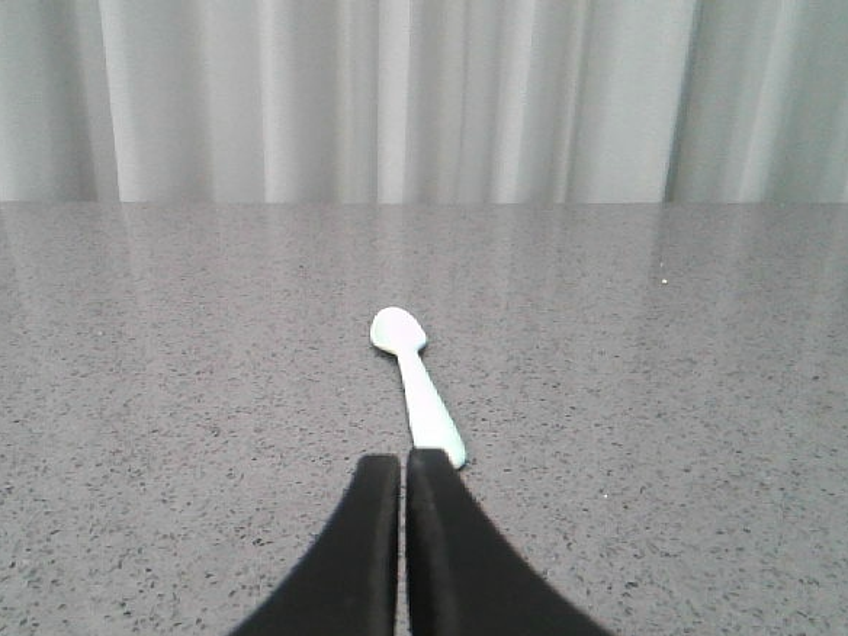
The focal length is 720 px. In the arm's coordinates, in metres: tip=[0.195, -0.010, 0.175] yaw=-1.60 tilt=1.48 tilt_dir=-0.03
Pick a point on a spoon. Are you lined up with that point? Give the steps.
Spoon: pixel (395, 333)
Going straight down, the gripper lands: below the image
Gap right in the image ≈ 0.007 m
Gap up in the image ≈ 0.284 m
Image right, in the arm's axes = (cos(yaw), sin(yaw)) = (cos(-1.60), sin(-1.60)) = (-0.029, -1.000)
Image up, in the arm's axes = (-sin(yaw), cos(yaw)) = (1.000, -0.029)
Move = gap right * image right + gap up * image up = 0.007 * (-0.029, -1.000) + 0.284 * (1.000, -0.029) = (0.284, -0.015) m
Goal = tip + move = (0.195, -0.010) + (0.284, -0.015) = (0.479, -0.025) m
Distance to move = sqrt(0.284^2 + (-0.015)^2) = 0.284 m
Lined up (within 0.02 m)? 0.284 >= 0.02, so no
